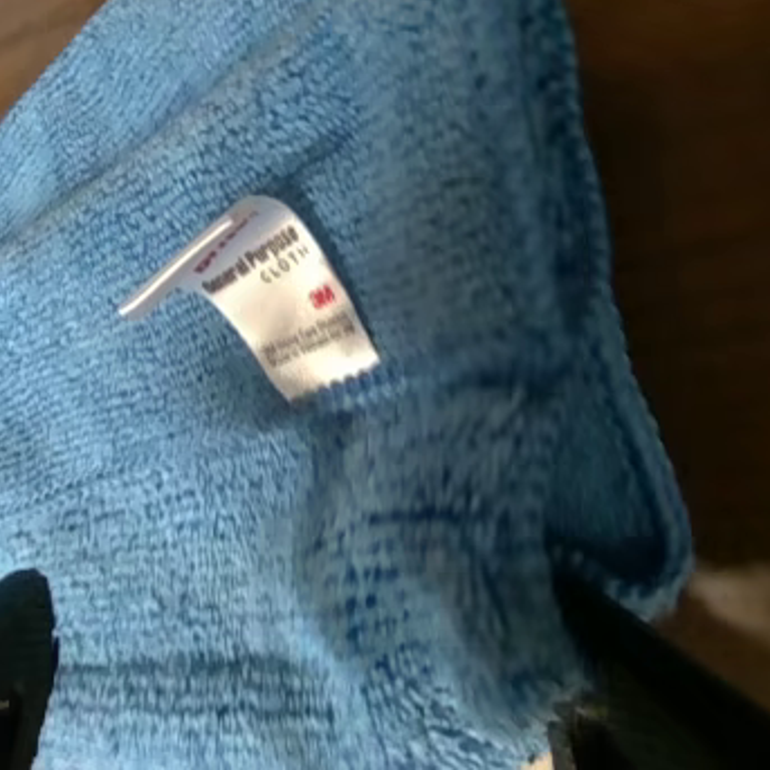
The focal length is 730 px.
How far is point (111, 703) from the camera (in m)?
0.138
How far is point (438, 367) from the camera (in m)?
0.094
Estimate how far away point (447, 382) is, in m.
0.094
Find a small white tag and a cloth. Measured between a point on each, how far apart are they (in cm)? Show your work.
Small white tag: pixel (254, 263), depth ≈ 10.6 cm
Cloth: pixel (299, 553), depth ≈ 10.9 cm
Difference in the image plane ≈ 4.3 cm
Depth difference = 10.9 − 10.6 = 0.3 cm
Distance = √(difference in the image plane² + depth difference²) = √(4.3² + 0.3²) = 4.3 cm
